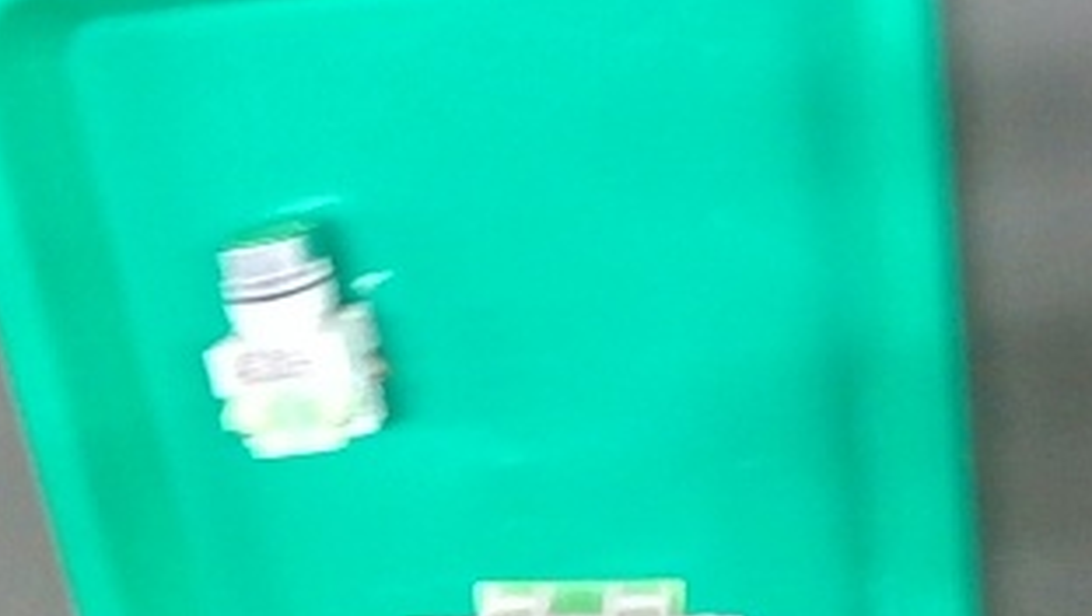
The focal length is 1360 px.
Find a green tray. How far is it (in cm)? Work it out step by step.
Pixel: (607, 120)
Opposite edges: (19, 397), (959, 333)
Span in pixels = √((959 − 19)² + (397 − 333)²) = 942 px
Physical span ≈ 26.4 cm
Distance from the camera = focal length × physical span ÷ span in pixels = 1360 × 26.4 ÷ 942 = 38.1 cm
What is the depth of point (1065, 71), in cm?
36.1
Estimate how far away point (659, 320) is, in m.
0.391
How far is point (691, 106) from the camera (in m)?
0.371
